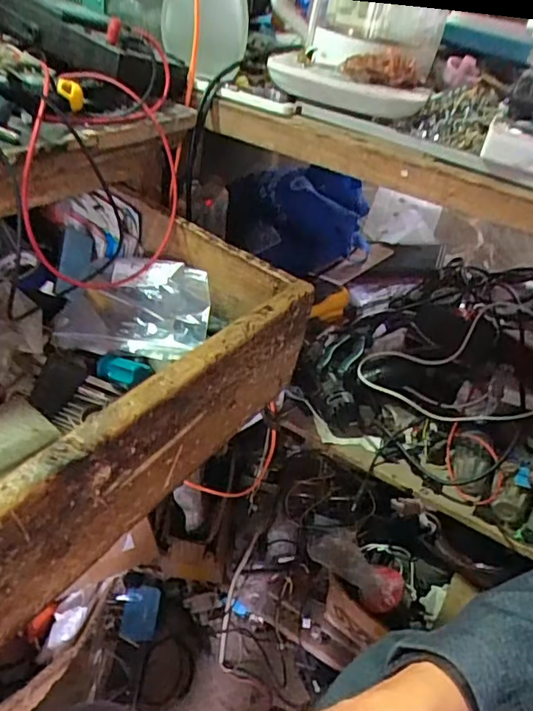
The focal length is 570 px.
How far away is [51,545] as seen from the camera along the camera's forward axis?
34.3cm

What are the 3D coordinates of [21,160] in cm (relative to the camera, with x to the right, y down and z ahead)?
(-18.6, -14.9, 43.1)

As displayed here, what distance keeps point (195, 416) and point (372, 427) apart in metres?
0.410

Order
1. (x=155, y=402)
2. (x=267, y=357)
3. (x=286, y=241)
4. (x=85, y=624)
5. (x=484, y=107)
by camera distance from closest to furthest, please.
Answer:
1. (x=155, y=402)
2. (x=267, y=357)
3. (x=484, y=107)
4. (x=85, y=624)
5. (x=286, y=241)

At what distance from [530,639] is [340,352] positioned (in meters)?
0.572

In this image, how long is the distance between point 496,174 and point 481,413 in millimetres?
354

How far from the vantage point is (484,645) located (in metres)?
0.299

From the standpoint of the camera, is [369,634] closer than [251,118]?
No

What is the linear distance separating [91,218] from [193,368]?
0.271 metres

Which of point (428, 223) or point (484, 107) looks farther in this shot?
point (428, 223)

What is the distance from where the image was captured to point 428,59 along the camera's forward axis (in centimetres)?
63.8

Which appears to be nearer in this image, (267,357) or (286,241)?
(267,357)

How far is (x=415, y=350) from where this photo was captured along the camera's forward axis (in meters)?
0.812

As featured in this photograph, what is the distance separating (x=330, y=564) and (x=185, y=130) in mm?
600

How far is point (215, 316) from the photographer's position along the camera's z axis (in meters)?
0.575

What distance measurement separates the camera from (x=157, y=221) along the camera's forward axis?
0.562 m

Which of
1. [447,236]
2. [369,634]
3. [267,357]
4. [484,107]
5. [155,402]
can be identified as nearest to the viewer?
[155,402]

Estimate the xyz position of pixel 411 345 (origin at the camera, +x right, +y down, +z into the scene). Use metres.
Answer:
(0.210, -0.014, 0.818)

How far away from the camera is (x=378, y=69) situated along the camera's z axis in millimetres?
583

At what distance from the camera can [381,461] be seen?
75.0 centimetres

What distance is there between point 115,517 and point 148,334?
0.590 ft

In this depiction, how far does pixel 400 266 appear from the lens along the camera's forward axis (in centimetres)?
96.1

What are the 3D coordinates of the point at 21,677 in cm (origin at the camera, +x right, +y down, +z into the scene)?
(-29.9, 39.3, 69.2)
